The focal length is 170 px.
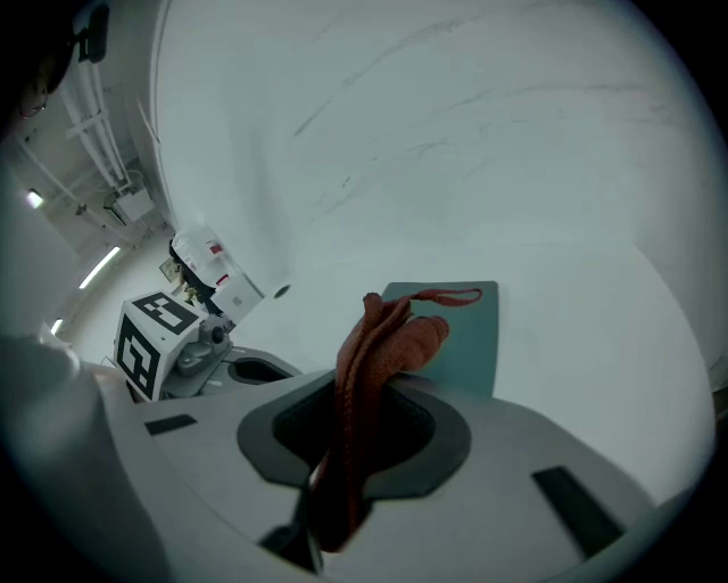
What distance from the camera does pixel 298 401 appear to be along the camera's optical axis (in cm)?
6.3

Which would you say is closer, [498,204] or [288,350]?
[498,204]

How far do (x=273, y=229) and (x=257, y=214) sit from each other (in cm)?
8.4

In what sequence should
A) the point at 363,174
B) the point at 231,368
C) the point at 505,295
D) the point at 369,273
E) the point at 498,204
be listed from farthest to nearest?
1. the point at 369,273
2. the point at 363,174
3. the point at 498,204
4. the point at 505,295
5. the point at 231,368

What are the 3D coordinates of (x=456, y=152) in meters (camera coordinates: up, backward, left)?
(0.174, -0.171, -0.119)

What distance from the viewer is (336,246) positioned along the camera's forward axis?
417mm

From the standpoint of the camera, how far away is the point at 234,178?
0.430 meters

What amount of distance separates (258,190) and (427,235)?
0.479 m

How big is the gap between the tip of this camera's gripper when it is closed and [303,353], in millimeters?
184

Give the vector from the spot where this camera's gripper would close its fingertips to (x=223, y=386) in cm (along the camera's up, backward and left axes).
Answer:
(-2.9, -0.1, 10.9)

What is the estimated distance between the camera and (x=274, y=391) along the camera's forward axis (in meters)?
0.068

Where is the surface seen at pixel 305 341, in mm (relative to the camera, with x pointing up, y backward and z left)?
(-92, -280, 100)

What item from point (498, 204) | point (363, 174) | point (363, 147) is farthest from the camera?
point (363, 174)

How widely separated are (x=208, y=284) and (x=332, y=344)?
4.217 feet

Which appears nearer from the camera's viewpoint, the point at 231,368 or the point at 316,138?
the point at 231,368

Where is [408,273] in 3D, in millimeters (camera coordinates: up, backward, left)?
(22, -278, -75)

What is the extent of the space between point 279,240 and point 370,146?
17.48 inches

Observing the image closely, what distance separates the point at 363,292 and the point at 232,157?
568 millimetres

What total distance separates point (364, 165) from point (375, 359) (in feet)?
0.933

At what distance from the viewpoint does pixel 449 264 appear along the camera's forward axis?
245 mm

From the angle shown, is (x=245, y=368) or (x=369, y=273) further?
(x=369, y=273)

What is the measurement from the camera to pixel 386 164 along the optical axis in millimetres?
229

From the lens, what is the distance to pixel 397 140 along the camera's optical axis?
196mm

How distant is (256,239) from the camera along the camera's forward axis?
2.072ft

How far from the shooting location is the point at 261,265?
807 millimetres

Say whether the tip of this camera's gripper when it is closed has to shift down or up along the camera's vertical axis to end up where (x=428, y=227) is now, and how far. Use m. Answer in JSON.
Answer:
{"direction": "up", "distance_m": 0.153}

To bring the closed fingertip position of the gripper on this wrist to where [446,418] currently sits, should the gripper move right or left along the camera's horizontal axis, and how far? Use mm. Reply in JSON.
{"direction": "right", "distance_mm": 38}
